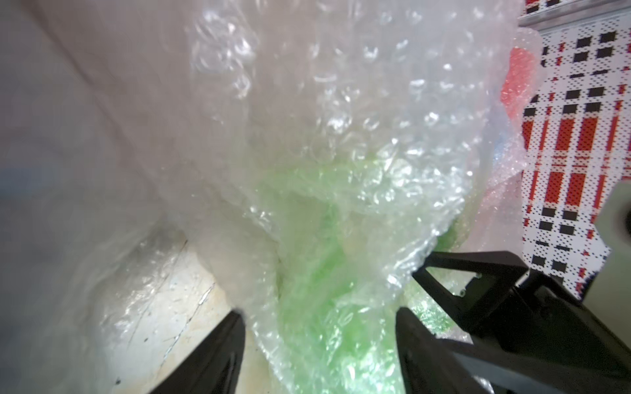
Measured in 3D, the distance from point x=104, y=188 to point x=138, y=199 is 1.2cm.
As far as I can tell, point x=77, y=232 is 8.8cm from the camera.
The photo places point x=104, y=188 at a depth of 9.2cm.
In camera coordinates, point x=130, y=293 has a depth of 10.2cm.
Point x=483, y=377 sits 9.8cm from the camera.
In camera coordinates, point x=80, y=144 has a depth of 8.5cm.
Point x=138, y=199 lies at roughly 9.9cm from the camera.
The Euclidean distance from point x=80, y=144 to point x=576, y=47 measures 86.1cm.
